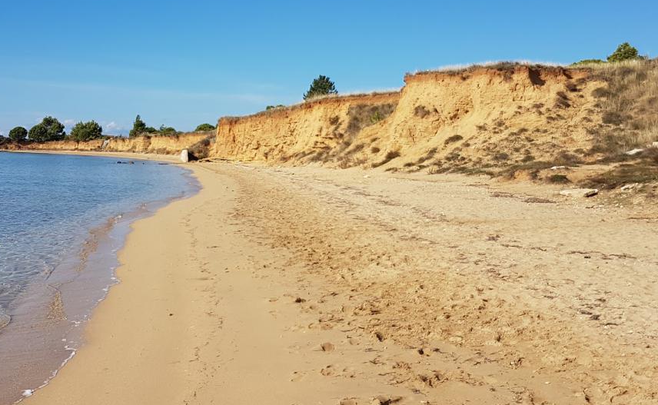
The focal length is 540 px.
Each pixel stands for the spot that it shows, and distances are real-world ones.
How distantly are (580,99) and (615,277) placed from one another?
25.2 meters

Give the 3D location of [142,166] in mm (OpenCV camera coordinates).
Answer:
(-20722, -3987, 57826)

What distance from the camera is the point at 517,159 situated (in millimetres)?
25134

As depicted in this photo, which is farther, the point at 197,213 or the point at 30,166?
the point at 30,166

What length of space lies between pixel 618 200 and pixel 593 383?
1119 cm

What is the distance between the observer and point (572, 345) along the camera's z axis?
5.25m

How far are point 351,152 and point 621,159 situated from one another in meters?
19.4

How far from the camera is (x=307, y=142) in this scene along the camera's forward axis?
154ft

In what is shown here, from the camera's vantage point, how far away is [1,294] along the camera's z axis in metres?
7.64

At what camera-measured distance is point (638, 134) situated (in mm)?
24070

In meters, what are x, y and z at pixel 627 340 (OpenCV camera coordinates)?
(2.66, 1.22, 5.27)

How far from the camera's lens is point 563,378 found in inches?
183

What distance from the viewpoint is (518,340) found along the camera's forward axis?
5490 mm

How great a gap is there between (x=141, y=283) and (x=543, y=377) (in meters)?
5.92

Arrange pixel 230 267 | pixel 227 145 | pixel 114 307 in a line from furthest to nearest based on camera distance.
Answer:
pixel 227 145, pixel 230 267, pixel 114 307

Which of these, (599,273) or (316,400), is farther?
(599,273)

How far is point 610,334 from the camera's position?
5.44 meters

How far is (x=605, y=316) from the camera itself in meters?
5.92

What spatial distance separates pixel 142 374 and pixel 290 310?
215 centimetres

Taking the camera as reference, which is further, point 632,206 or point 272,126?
point 272,126

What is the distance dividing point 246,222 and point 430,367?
972 centimetres

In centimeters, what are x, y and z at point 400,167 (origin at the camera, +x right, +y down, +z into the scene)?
(371, -191, 2888)

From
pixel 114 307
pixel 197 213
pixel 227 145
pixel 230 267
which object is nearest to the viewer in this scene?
pixel 114 307
